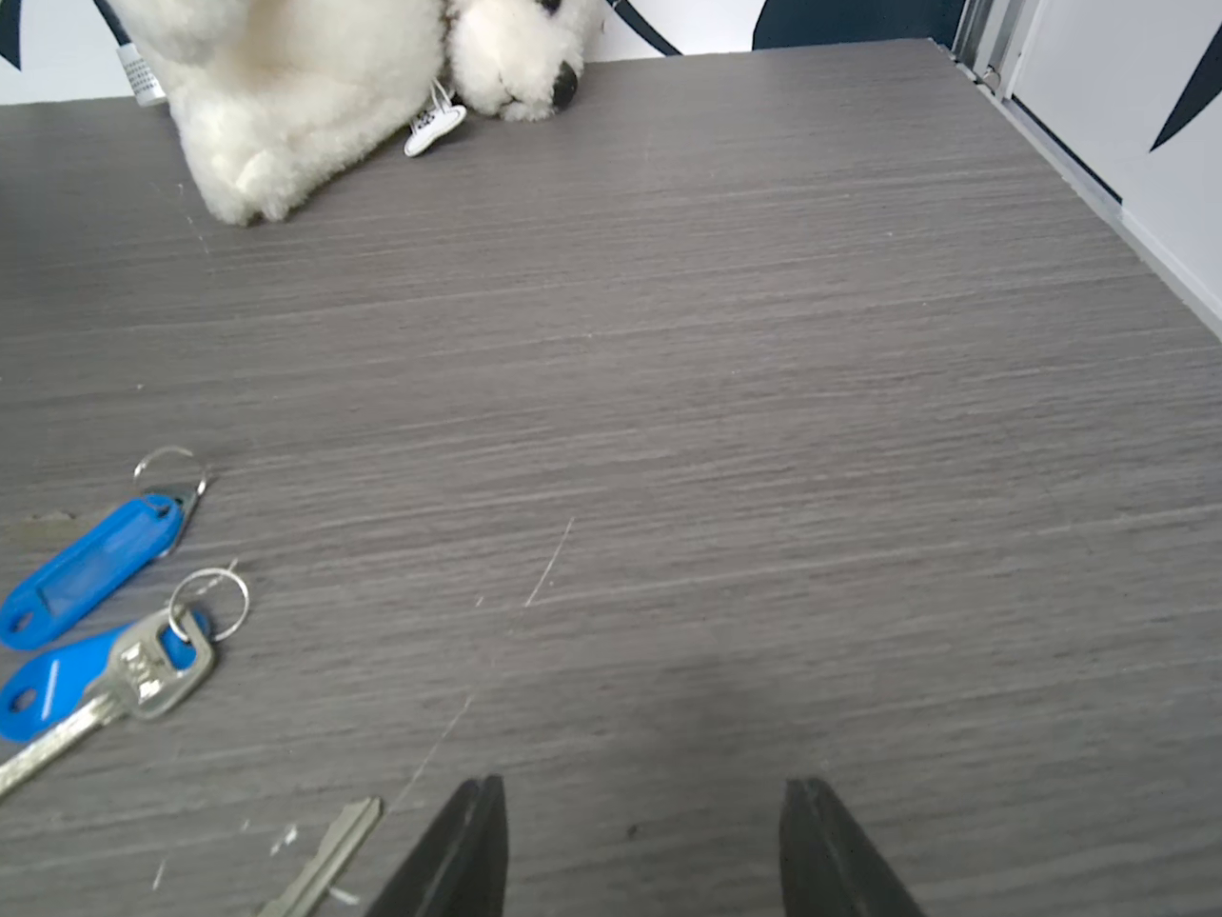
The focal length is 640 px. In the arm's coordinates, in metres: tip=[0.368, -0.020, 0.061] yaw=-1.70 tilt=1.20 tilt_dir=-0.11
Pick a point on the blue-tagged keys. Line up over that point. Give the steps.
Blue-tagged keys: pixel (90, 568)
Going straight down, the gripper lands at: (673, 881)
Gap right in the picture ~ -0.163 m
Gap up in the picture ~ 0.068 m
Picture right, in the arm's axes = (cos(yaw), sin(yaw)) = (cos(-1.70), sin(-1.70)) = (-0.129, -0.992)
Picture up, in the arm's axes = (-sin(yaw), cos(yaw)) = (0.992, -0.129)
Move = gap right * picture right + gap up * picture up = -0.163 * (-0.129, -0.992) + 0.068 * (0.992, -0.129) = (0.088, 0.153) m
New position = tip + move = (0.368, -0.020) + (0.088, 0.153) = (0.456, 0.133) m
Distance to move = sqrt(0.088**2 + 0.153**2) = 0.177 m
Lined up already (within 0.02 m)? 0.177 >= 0.02, so no
